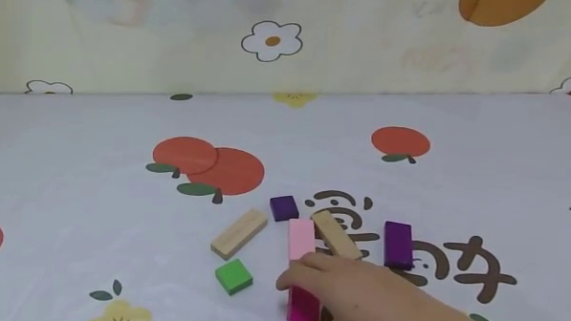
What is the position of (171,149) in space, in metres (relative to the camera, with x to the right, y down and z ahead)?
(-0.165, -0.018, 0.673)

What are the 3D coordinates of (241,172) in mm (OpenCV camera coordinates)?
(-61, 18, 648)

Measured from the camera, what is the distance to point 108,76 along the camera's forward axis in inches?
28.07

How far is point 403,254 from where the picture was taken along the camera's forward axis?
56.3cm

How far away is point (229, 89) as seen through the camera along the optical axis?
0.758 meters

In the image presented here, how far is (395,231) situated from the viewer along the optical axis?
1.929ft

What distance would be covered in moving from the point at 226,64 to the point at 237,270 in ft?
1.144

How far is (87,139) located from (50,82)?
0.141 metres

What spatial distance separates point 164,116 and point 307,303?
1.315ft

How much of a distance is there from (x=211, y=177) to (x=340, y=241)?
192 millimetres

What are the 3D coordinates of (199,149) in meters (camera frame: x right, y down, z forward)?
(-0.125, -0.019, 0.677)

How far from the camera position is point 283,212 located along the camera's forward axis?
59.6cm

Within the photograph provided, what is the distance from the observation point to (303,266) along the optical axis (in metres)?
0.454

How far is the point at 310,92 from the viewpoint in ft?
2.595

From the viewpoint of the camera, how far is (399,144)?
2.310 ft

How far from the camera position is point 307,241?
1.857ft

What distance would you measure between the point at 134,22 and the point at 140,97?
0.174 metres
